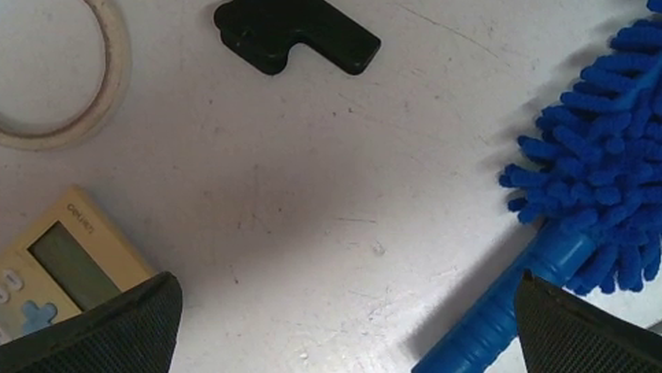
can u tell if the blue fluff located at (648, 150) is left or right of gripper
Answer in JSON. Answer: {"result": "right"}
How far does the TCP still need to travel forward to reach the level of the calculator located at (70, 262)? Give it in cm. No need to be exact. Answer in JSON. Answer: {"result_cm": 7}
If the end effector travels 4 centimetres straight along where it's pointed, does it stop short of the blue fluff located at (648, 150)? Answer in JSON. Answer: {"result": true}
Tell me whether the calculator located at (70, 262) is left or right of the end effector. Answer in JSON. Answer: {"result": "left"}
